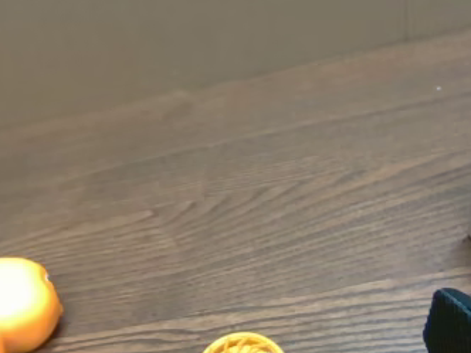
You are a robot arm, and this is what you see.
Operator: Can you tell me whether moving the gripper 30 centimeters forward would leave its fingertips short of the orange toy at column 20, row 308? Return a boolean.
Robot: false
Operator: As pictured, are the gripper fingers to the left or the right of the orange toy at column 20, row 308?
Robot: right
